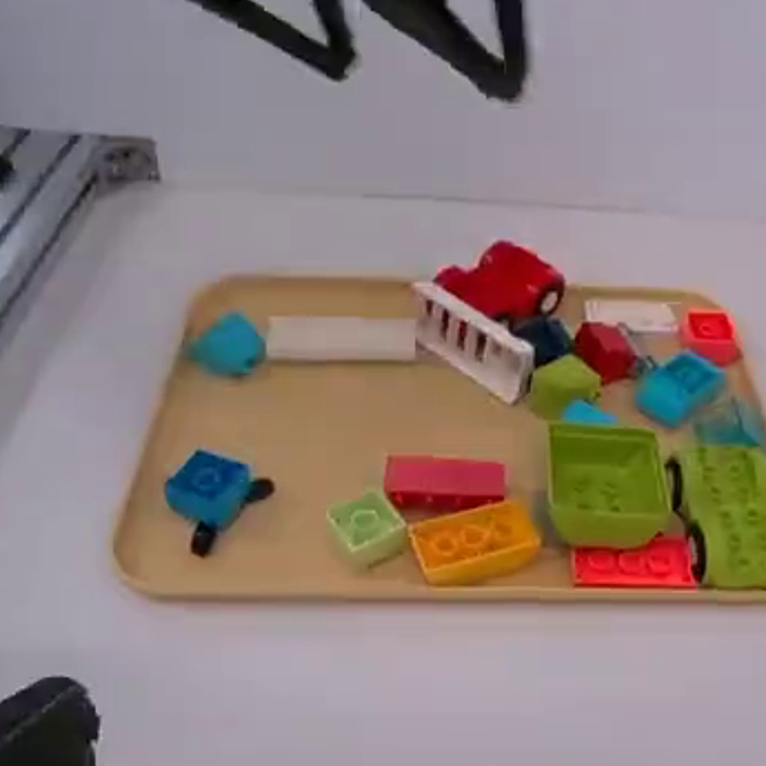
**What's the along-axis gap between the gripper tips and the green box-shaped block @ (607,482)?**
It's 35.0 cm.

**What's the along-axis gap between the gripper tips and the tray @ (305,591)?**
It's 28.5 cm.

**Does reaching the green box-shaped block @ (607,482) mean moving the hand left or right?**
I'm going with right.

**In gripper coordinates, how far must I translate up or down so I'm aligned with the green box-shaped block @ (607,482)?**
Go 18.0 cm down.

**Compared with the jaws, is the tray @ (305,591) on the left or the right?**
That's left.

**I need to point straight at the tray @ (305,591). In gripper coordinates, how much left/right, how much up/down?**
It's 10.4 cm left and 20.6 cm down in the gripper's frame.

